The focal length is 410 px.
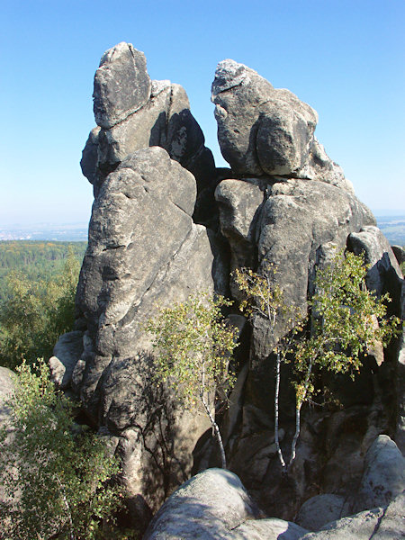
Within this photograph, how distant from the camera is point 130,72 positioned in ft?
74.2

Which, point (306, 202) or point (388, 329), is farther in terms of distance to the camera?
point (306, 202)

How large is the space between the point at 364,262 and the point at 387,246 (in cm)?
357

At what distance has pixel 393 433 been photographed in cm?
1428

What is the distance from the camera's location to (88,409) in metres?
17.7

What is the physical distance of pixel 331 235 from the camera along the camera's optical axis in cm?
1895

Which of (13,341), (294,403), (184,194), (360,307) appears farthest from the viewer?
(13,341)

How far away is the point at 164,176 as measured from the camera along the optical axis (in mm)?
19641

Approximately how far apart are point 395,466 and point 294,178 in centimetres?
1412

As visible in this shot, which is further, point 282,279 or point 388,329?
point 282,279

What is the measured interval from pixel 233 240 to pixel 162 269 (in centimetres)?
407

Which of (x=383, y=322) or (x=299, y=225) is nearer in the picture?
(x=383, y=322)

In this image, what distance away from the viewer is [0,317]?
34.7 meters

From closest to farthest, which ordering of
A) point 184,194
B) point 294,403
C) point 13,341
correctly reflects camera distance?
point 294,403
point 184,194
point 13,341

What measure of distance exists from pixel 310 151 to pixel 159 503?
1821 cm

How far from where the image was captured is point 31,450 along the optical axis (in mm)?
12695

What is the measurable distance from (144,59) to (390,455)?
74.0 ft

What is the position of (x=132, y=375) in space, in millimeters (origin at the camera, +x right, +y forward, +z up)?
(-2804, 16672, -4251)

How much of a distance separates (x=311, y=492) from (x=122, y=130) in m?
19.2

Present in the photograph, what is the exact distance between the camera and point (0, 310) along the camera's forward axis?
36.1m

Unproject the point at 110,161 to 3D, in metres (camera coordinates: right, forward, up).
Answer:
(-5.09, 22.91, 5.99)

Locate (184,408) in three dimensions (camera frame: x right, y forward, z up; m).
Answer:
(-0.76, 17.06, -5.68)

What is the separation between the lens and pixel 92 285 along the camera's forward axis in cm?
1825
